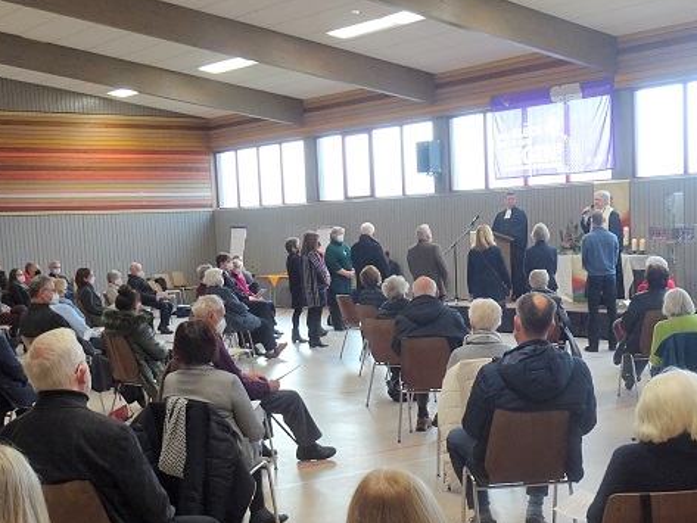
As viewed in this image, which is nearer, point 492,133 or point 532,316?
point 532,316

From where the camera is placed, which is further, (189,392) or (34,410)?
(189,392)

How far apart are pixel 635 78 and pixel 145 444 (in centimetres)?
1143

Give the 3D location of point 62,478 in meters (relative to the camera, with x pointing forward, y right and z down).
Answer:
(3.25, -0.86, 0.66)

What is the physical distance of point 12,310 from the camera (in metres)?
12.2

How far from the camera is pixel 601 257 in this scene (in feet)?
37.9

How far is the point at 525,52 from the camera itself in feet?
51.5

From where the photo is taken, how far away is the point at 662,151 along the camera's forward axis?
14.2 meters

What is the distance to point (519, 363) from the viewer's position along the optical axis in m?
4.31

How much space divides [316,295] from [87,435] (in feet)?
33.8

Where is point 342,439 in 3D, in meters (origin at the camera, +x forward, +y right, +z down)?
(7.40, -0.04, 1.25)

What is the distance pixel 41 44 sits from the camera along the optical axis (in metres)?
17.4

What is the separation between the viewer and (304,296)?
13605 millimetres

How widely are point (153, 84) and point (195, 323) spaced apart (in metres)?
14.6

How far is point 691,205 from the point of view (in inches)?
536

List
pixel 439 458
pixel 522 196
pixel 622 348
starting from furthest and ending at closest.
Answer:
pixel 522 196 → pixel 622 348 → pixel 439 458

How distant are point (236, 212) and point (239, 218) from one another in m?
0.17

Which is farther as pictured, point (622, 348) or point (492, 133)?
point (492, 133)

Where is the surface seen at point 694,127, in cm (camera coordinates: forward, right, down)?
(1370, 449, -173)

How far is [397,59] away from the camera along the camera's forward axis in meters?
16.5

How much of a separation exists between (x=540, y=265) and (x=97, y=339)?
4.70 metres

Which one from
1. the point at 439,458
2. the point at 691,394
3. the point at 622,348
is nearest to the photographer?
the point at 691,394

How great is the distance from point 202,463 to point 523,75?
41.9 ft
